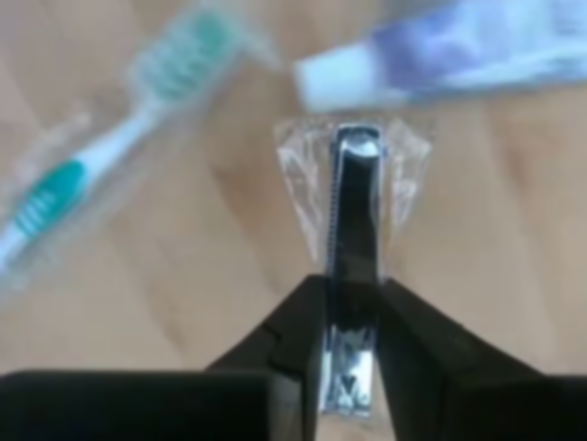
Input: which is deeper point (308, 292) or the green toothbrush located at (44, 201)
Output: The green toothbrush located at (44, 201) lies farther out.
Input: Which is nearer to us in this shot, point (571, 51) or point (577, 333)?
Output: The nearer one is point (571, 51).
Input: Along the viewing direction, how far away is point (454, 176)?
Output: Estimated at 13.1 centimeters.
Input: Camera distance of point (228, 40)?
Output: It's 11.8 centimeters away.
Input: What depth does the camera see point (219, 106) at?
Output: 13.2 centimeters, roughly.
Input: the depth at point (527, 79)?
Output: Point (527, 79) sits about 11.7 centimeters away.
